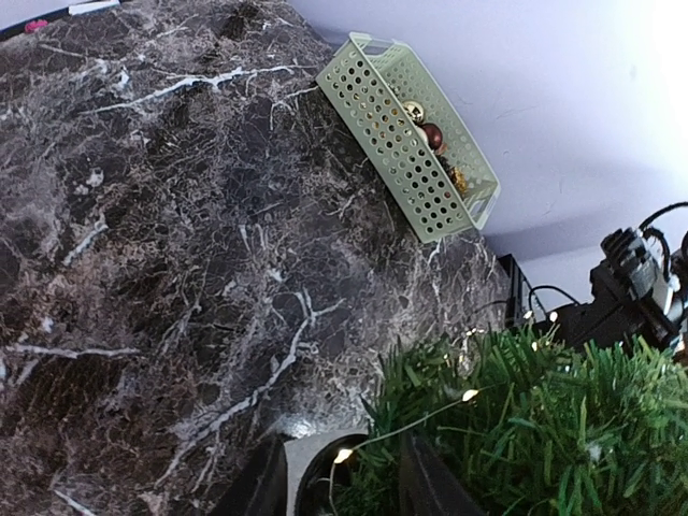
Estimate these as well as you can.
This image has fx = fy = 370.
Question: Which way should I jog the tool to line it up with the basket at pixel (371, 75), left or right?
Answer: right

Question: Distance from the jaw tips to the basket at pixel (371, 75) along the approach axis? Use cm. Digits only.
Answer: 39.7

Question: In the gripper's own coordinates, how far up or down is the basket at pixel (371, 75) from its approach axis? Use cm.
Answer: up by 12.4

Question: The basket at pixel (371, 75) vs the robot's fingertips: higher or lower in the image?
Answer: higher

